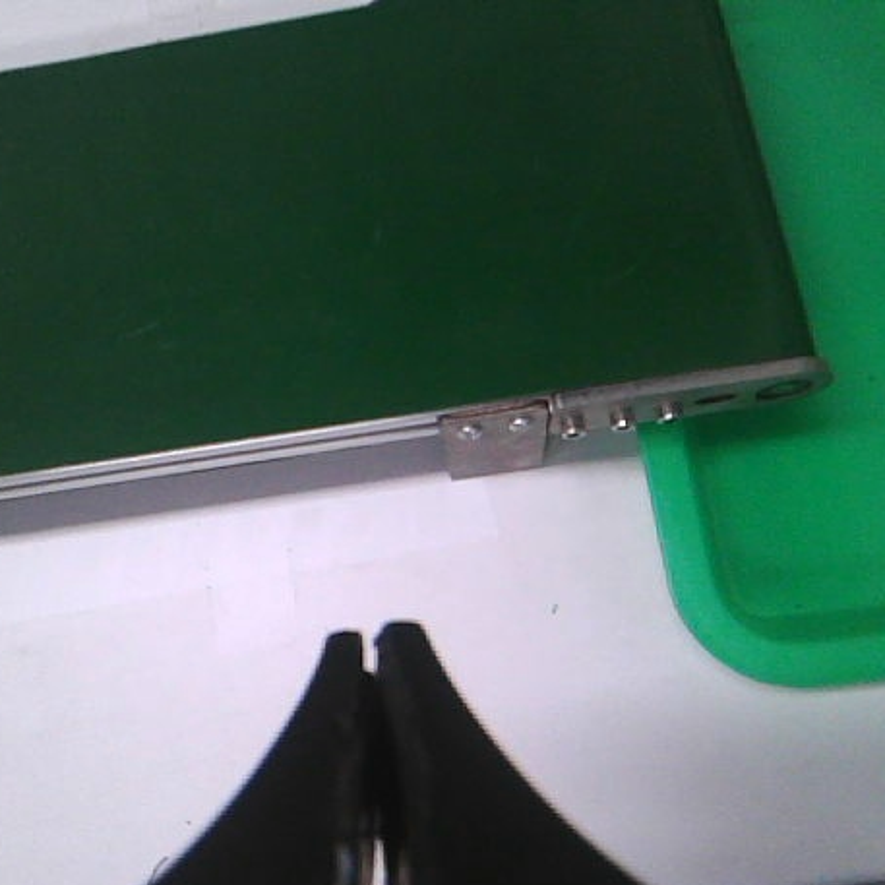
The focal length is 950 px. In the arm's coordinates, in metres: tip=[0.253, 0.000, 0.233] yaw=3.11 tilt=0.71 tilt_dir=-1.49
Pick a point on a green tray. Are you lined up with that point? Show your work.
Green tray: pixel (827, 521)
Spot straight below the gripper: (453, 759)
Offset right in the picture: about 0.131 m
Offset up in the picture: about 0.075 m
Picture right, in the arm's axes = (cos(yaw), sin(yaw)) = (cos(3.11), sin(3.11)) = (-1.000, 0.032)
Picture up, in the arm's axes = (-sin(yaw), cos(yaw)) = (-0.032, -1.000)
Move = offset right * picture right + offset up * picture up = 0.131 * (-1.000, 0.032) + 0.075 * (-0.032, -1.000) = (-0.133, -0.071) m
Target = tip + move = (0.253, 0.000) + (-0.133, -0.071) = (0.120, -0.071) m
Distance to move = sqrt((-0.133)^2 + (-0.071)^2) = 0.151 m
Lined up (within 0.02 m)? 0.151 >= 0.02, so no
